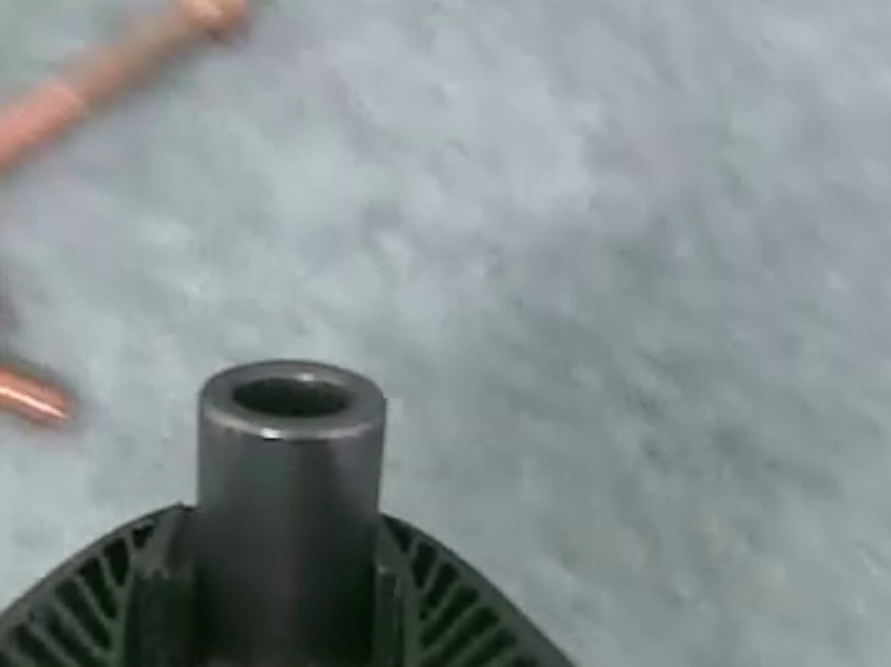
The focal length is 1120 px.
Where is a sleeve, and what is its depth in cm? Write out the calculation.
Pixel: (292, 471)
Edge pixels: (197, 551), (374, 551)
Span in pixels = 374 − 197 = 177 px
True span ≈ 1.9 cm
Depth = focal length × true span / span in pixels = 1120 × 1.9 / 177 = 12.0 cm
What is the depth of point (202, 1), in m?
0.252
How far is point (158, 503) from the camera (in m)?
0.238
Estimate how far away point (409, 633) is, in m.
0.111
